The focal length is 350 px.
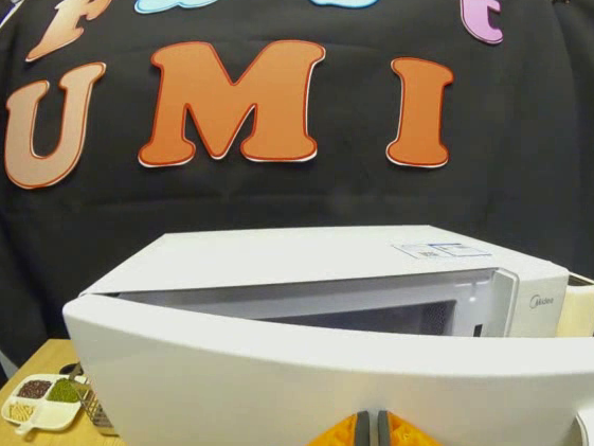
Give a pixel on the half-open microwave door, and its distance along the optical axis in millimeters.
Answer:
(347, 391), 126 millimeters

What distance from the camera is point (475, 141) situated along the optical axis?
2.489 feet

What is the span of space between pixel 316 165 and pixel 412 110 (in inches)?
10.88

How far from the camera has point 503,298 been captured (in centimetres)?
24.2

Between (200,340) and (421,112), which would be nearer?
(200,340)

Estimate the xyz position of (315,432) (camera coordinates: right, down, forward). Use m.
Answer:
(0.004, 0.114, 0.136)

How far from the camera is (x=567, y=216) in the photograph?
31.67 inches

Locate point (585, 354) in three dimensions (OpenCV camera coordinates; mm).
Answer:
(134, 67, 105)

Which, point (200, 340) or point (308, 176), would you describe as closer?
point (200, 340)

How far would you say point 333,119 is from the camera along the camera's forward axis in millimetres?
691

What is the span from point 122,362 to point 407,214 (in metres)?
0.693

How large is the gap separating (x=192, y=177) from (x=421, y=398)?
0.632 metres

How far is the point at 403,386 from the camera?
119 mm

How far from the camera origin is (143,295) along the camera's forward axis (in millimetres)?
215

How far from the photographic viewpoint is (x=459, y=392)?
11.3 cm

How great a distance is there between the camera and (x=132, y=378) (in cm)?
16.2

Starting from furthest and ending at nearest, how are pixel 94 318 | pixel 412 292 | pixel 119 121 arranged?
pixel 119 121 > pixel 412 292 > pixel 94 318

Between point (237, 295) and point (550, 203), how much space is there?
0.968 metres
